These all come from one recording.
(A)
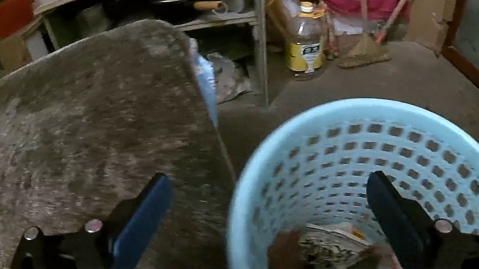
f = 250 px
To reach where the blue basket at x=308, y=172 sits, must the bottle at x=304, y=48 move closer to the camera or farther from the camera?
closer
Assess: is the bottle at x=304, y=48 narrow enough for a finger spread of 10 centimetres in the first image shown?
no
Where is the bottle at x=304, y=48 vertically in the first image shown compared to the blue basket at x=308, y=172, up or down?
up
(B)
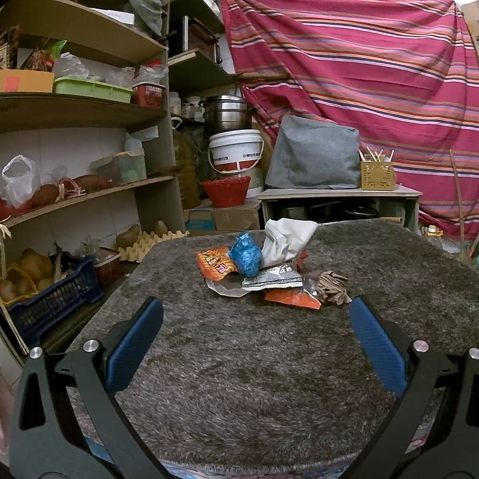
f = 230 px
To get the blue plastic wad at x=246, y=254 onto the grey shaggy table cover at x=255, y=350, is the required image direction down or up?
down
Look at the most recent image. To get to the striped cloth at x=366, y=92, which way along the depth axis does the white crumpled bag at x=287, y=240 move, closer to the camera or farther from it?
farther
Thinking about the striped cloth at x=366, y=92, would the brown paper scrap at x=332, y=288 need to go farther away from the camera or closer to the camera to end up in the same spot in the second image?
farther
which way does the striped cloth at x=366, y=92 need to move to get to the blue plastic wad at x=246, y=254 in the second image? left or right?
left
